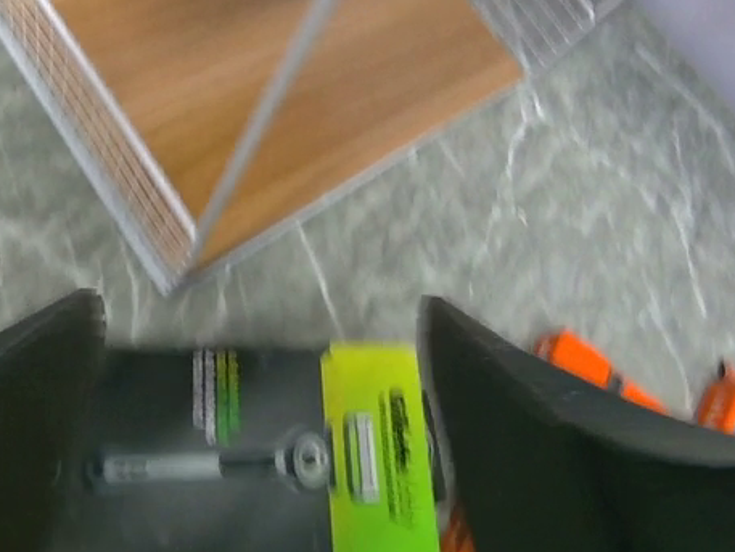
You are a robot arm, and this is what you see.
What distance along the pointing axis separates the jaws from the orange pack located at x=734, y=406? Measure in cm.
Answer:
Close to 8.6 cm.
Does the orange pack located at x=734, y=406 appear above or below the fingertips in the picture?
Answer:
In the picture, the orange pack located at x=734, y=406 is below the fingertips.
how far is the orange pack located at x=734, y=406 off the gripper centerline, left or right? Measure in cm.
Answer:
28.5 cm right, roughly.
